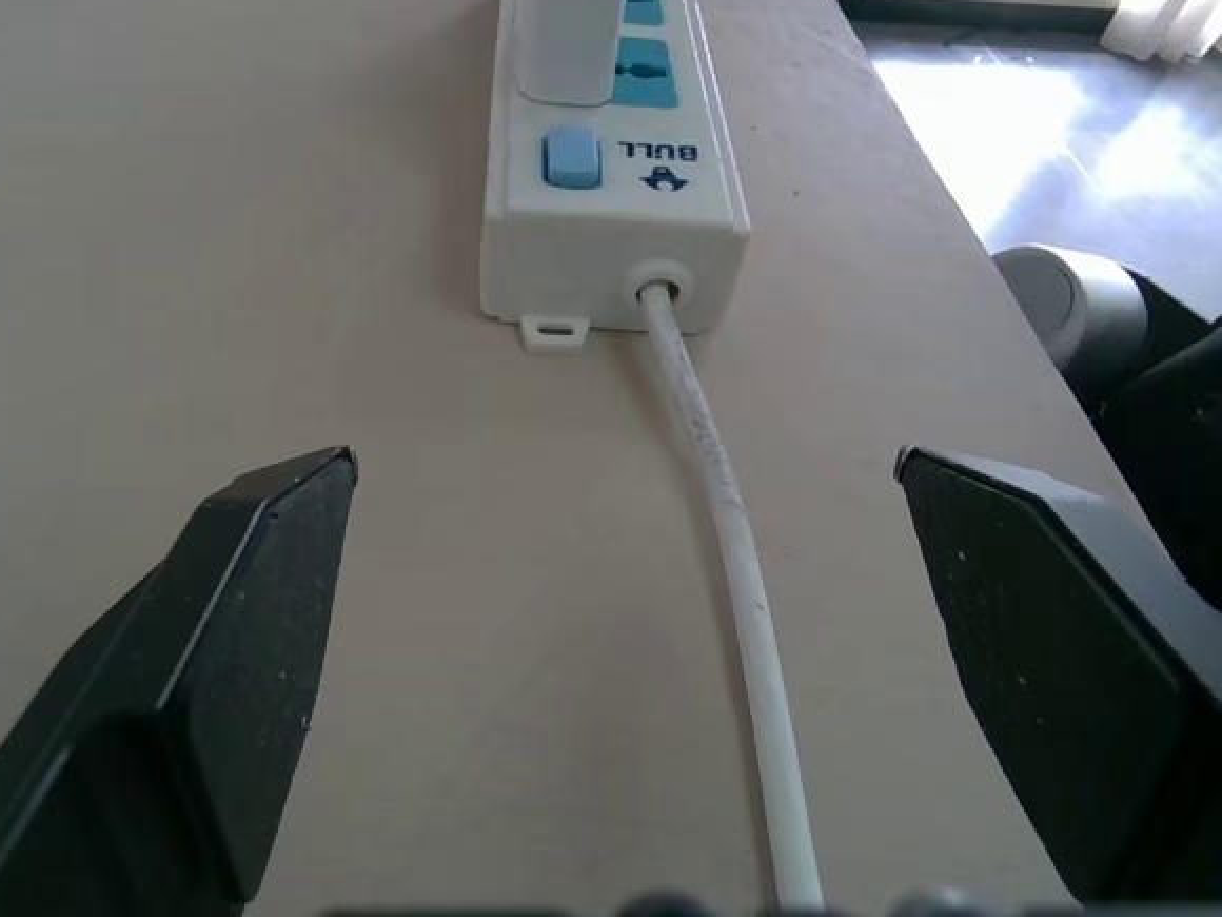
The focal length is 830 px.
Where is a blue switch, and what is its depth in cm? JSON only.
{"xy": [574, 167], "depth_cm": 17.3}
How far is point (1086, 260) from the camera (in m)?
0.364
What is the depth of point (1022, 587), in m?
0.076
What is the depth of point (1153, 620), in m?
0.062
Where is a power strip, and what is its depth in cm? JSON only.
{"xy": [616, 199], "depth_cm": 17.3}
